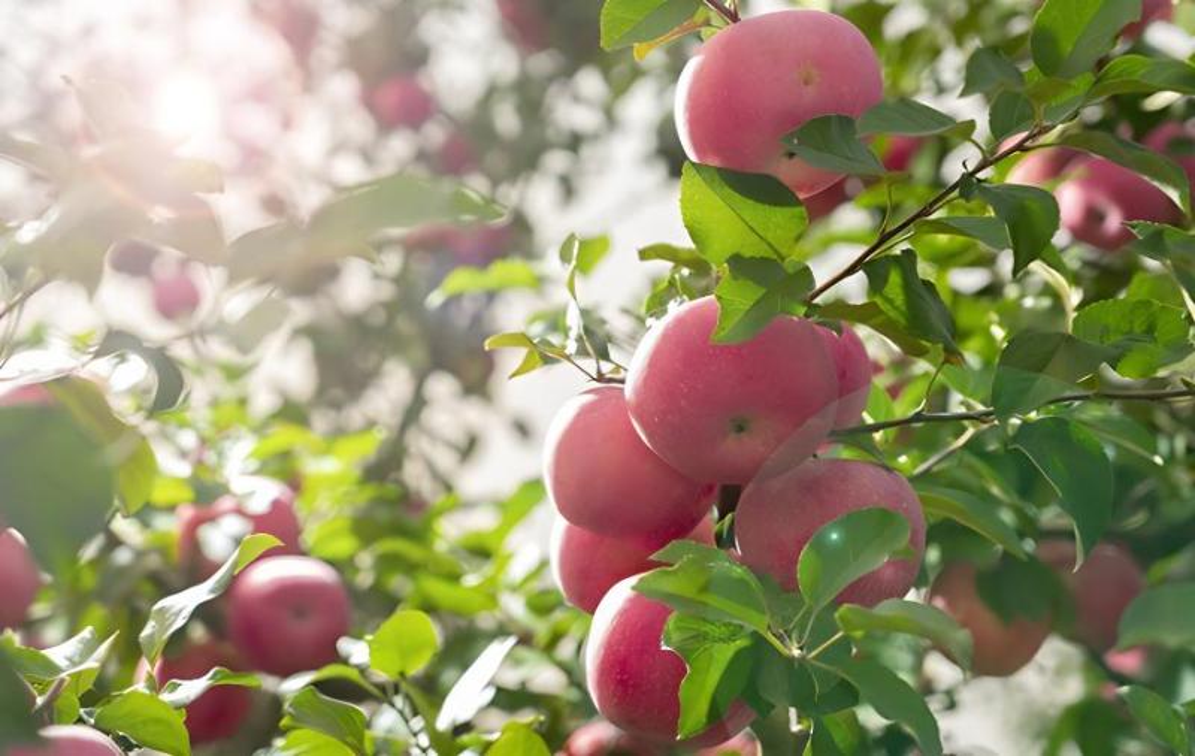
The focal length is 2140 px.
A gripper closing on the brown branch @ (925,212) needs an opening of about 4 millimeters.
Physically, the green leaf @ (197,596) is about 70 millimeters in length.
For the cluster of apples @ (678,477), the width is 148 millimeters.
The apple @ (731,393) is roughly 81 millimeters across.
